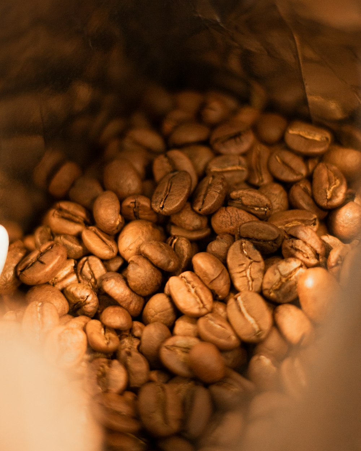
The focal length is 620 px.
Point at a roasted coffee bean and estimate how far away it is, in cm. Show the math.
Location: (317, 293)
Endpoints: (316, 267), (318, 323)
Size in pixels = sqrt((318 - 316)^2 + (323 - 267)^2) = 56 px
Real size ≈ 1.1 cm
Depth = focal length * real size / size in pixels = 620 * 1.1 / 56 = 12.2 cm
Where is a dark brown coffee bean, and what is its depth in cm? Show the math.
Location: (160, 409)
Endpoints: (151, 382), (168, 434)
Size in pixels = sqrt((168 - 151)^2 + (434 - 382)^2) = 55 px
Real size ≈ 1.0 cm
Depth = focal length * real size / size in pixels = 620 * 1.0 / 55 = 11.3 cm
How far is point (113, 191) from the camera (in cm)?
15.5
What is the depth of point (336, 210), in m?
0.148
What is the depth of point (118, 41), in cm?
14.2
